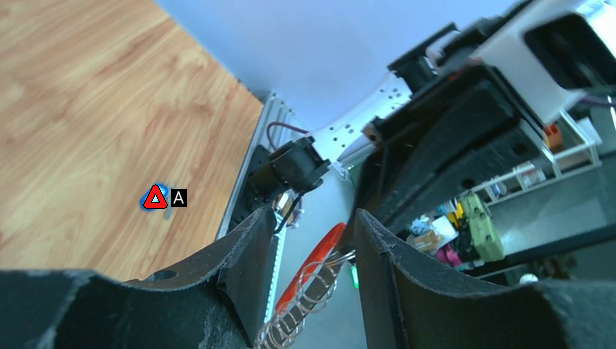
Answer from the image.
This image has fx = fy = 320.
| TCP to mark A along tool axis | 16.6 centimeters |
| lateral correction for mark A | left |
